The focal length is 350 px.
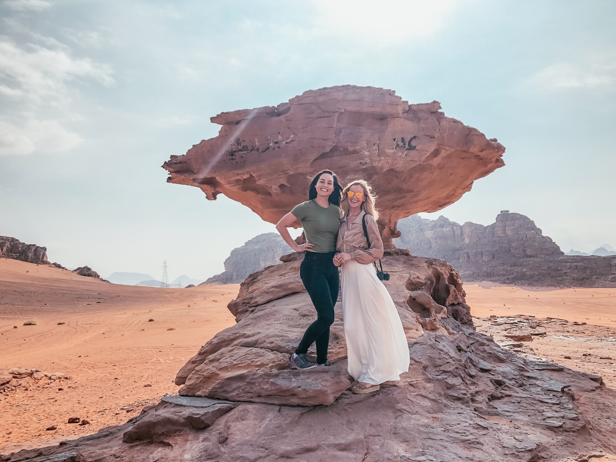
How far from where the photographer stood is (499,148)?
875 centimetres

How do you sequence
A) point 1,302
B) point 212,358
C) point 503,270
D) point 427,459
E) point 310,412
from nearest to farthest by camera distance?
point 427,459, point 310,412, point 212,358, point 1,302, point 503,270

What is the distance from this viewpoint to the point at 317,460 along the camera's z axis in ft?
8.73

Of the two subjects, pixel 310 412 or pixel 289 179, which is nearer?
pixel 310 412

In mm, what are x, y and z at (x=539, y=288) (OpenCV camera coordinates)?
(27057, 6660, 41229)

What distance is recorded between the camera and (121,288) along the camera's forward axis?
3405 cm

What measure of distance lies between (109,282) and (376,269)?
4121 cm

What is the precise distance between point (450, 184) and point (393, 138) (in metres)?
2.82

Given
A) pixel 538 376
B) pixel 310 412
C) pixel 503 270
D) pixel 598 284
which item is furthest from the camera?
pixel 503 270

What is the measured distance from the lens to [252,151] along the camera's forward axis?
8.45 metres

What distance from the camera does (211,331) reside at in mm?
15523

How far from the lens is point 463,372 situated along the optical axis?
14.7 feet

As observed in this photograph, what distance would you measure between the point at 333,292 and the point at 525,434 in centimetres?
220

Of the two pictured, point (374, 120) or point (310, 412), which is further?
point (374, 120)

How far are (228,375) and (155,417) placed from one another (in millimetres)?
792

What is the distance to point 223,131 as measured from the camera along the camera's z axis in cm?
867

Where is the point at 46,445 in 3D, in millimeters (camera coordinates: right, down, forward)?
(-3385, 2772, 4558)

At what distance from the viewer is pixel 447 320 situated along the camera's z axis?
7.23 meters

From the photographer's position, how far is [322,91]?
25.6 feet

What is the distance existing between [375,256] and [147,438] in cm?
271

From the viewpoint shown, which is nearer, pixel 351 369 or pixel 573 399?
pixel 351 369

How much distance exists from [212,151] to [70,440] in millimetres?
6503

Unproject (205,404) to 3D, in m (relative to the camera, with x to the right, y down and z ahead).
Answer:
(-0.99, 1.68, 3.42)
